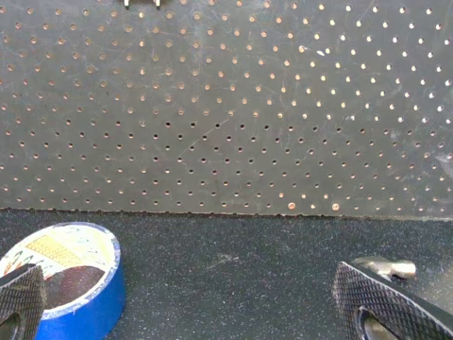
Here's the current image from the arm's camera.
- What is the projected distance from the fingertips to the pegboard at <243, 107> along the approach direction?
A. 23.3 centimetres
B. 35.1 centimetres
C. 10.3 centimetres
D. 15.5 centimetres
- A
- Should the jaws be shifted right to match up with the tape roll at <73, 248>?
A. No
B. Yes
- A
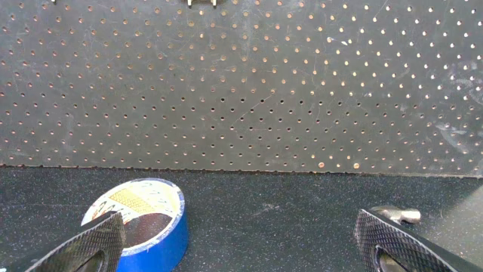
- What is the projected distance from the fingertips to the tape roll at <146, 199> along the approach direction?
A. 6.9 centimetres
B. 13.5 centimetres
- B
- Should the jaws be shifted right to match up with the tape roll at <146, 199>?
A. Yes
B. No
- B
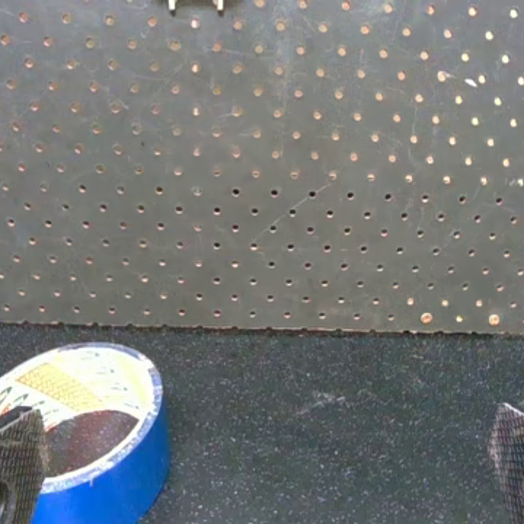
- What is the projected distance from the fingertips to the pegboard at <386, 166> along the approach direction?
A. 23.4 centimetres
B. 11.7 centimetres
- A
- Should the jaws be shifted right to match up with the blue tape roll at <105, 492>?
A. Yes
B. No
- B
